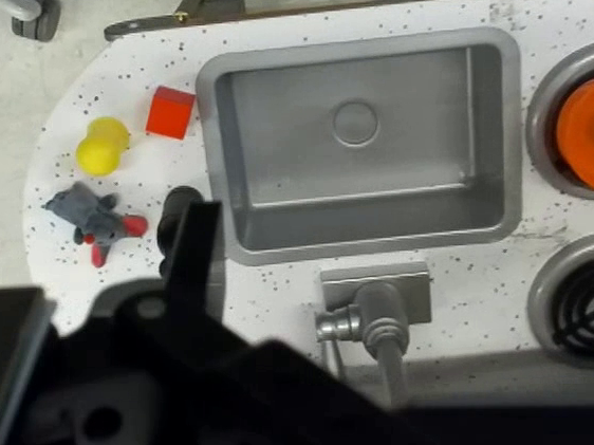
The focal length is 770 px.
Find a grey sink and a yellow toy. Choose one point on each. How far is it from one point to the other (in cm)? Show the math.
Grey sink: pixel (359, 52), depth ≈ 60.5 cm
Yellow toy: pixel (103, 145), depth ≈ 61.0 cm
Offset in the image plane ≈ 21.4 cm
Depth offset = 61.0 - 60.5 = 0.5 cm
Straight-line distance = sqrt(offset in the image plane^2 + depth offset^2) = sqrt(21.4^2 + 0.5^2) = 21.4 cm
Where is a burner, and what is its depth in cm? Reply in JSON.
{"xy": [541, 122], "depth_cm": 61.6}
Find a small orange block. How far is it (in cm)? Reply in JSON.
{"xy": [171, 113], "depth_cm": 57.7}
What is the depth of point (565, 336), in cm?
66.7
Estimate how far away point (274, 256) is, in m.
0.66
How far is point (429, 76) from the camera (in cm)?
67.8
